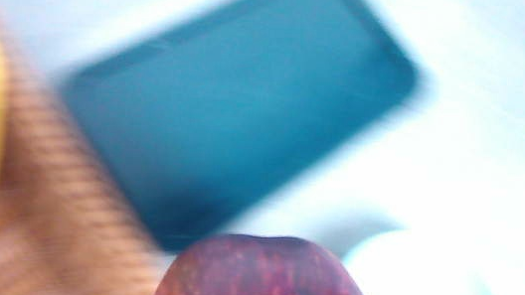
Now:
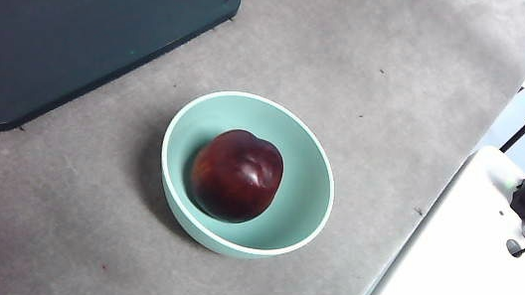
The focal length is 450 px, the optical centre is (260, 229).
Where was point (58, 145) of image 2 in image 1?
hidden
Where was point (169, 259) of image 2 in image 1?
out of view
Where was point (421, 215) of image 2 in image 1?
out of view
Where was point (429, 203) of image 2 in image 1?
out of view
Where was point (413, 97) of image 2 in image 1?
out of view
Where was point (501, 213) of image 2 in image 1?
out of view
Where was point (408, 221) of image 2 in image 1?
out of view
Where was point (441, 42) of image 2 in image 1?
out of view
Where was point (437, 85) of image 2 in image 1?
out of view
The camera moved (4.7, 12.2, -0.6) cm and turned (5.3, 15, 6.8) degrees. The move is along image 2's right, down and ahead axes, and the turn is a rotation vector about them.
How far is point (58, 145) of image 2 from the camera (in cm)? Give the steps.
Same point in image 1: hidden, so can't triangulate
Depth ≈ 30.9 cm
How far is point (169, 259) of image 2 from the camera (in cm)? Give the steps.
Same point in image 1: out of view, so can't triangulate
Depth ≈ 30.9 cm
